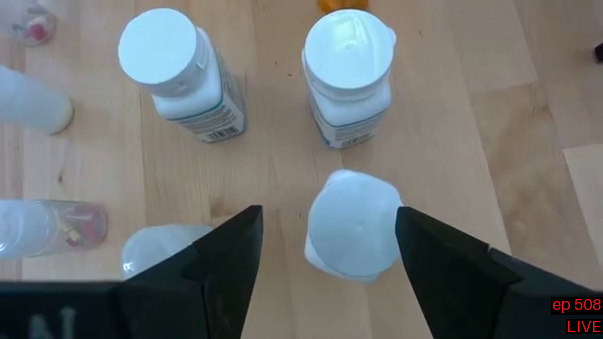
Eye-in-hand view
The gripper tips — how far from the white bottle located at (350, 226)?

0.5 inches

